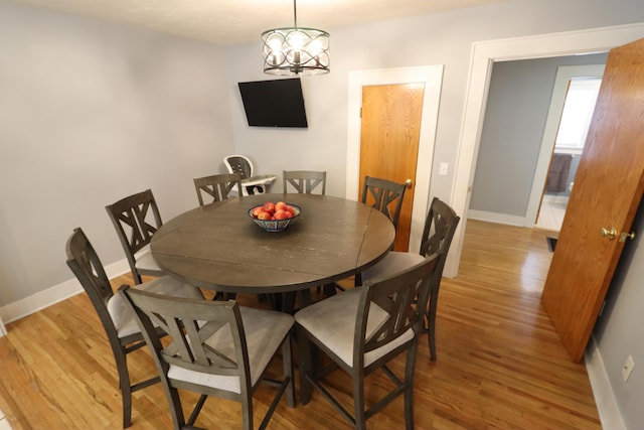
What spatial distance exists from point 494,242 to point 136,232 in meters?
3.94

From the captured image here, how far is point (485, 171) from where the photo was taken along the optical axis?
4371 millimetres

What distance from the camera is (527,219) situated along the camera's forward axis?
4195mm

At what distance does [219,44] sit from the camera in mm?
3426

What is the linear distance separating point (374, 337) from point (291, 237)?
2.52 ft

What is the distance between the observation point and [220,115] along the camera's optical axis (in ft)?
12.0

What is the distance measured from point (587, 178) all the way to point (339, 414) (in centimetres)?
221

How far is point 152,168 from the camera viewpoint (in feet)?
9.99

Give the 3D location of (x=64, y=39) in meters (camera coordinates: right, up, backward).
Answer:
(-2.05, 1.40, -2.29)

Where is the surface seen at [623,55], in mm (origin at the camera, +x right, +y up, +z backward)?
(1782, 940, -1694)

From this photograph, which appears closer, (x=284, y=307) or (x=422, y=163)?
(x=284, y=307)

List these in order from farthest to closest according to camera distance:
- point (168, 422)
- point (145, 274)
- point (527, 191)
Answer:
point (527, 191) > point (145, 274) > point (168, 422)

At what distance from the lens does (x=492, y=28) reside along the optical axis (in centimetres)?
221

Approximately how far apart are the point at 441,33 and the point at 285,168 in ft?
6.99

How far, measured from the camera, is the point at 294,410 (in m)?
1.58

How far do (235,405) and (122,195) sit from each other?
231cm

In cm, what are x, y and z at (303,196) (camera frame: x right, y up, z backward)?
(-17, 16, -260)

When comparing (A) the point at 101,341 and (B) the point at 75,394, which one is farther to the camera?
(A) the point at 101,341

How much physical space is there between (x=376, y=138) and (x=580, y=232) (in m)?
1.76

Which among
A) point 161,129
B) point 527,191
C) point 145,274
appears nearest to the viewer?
point 145,274

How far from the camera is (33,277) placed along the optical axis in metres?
2.38

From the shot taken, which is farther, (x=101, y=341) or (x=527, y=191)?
(x=527, y=191)

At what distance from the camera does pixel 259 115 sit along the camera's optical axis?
353cm
